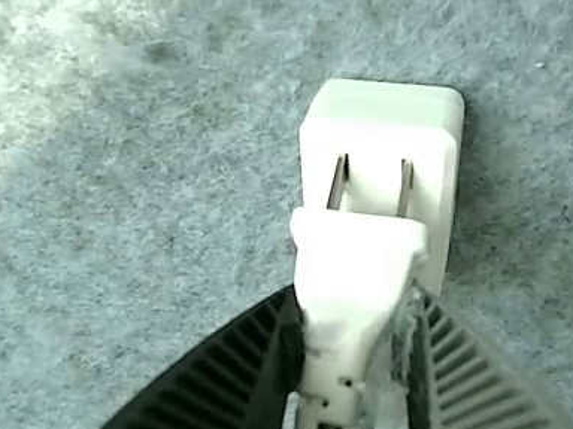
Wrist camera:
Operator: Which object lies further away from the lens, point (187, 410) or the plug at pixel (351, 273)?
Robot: The plug at pixel (351, 273).
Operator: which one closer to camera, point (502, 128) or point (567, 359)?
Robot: Point (502, 128).
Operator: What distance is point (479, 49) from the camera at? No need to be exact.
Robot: 148 mm.
